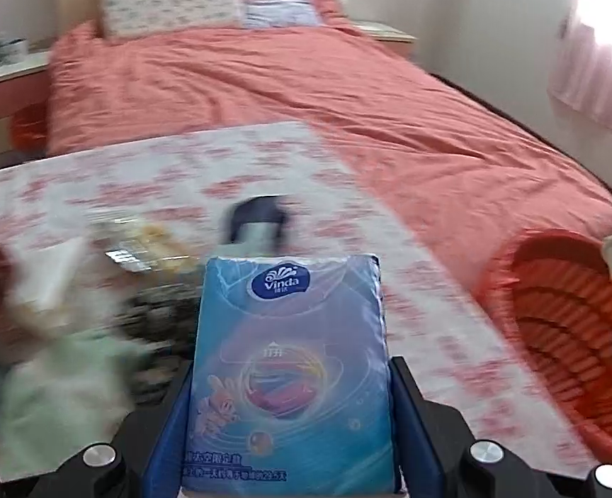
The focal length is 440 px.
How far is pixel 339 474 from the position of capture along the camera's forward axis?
0.090 metres

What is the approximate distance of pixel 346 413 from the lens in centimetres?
9.8

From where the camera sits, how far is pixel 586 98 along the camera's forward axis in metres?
2.084

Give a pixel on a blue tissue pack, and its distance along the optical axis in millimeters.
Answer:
(290, 367), 104 millimeters

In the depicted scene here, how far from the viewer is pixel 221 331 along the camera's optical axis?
0.110 metres

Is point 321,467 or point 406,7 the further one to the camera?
point 406,7

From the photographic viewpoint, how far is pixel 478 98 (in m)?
2.854

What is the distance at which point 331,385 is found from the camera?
10.2 cm

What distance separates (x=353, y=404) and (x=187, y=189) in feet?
1.063

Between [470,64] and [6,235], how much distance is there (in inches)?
125.60

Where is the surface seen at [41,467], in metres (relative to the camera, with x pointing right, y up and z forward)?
(-0.125, -0.102, 0.160)

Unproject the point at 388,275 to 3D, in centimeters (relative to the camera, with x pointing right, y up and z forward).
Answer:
(6.3, -2.0, 32.8)

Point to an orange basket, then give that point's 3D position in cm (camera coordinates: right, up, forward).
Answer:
(552, 324), at (31.2, -9.3, 48.6)

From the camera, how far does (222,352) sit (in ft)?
0.349

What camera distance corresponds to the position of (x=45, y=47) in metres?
1.718

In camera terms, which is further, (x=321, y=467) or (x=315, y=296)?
(x=315, y=296)

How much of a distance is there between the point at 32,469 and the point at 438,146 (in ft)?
3.847

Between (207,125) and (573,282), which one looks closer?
(573,282)

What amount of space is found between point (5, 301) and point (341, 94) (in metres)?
1.302
